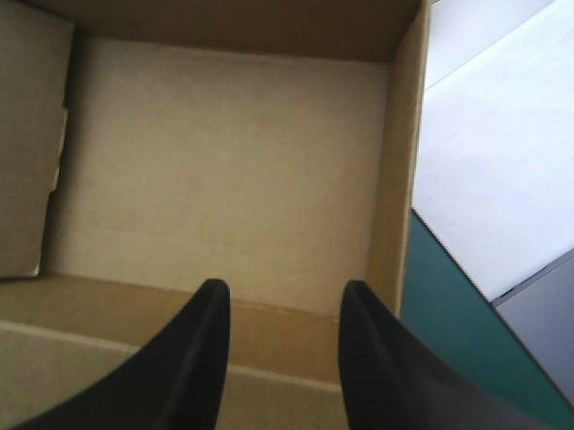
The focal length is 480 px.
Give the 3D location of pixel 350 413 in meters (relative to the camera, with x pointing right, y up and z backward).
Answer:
(0.014, -0.043, -0.109)

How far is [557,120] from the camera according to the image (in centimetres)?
36.5

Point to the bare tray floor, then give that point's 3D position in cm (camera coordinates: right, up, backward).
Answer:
[223,164], at (-4.4, 3.6, -33.3)

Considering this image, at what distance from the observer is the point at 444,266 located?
1.204ft

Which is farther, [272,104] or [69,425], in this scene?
[272,104]

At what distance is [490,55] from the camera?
1.221 ft

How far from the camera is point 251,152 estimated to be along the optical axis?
331 millimetres

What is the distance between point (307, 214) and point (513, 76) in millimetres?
198

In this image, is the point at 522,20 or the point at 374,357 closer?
the point at 374,357

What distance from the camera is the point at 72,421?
63 mm

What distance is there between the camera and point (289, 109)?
0.328 metres

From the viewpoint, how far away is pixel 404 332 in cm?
9.4

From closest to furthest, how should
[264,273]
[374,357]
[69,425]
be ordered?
[69,425] → [374,357] → [264,273]

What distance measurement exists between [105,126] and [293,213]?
152mm

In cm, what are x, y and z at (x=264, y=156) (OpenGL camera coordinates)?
(-1.6, 4.1, -32.9)

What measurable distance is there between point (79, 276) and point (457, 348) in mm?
275

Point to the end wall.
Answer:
[233, 18]

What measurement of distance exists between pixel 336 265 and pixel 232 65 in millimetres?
158

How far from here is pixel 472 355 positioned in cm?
35.8
